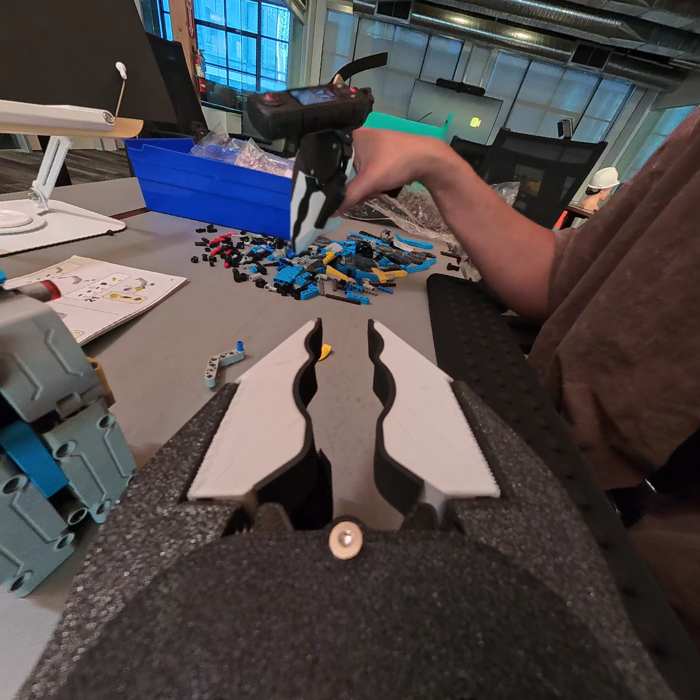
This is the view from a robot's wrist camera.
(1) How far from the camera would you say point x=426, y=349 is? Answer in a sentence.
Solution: Looking through the camera, point x=426, y=349 is about 13.2 inches away.
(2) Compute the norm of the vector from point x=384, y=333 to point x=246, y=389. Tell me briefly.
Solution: Straight-line distance, point x=384, y=333 to point x=246, y=389: 2.3 inches.
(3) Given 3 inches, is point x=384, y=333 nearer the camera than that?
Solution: No
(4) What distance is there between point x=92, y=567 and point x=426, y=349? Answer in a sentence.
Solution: The vector from point x=92, y=567 to point x=426, y=349 has a length of 12.4 inches.
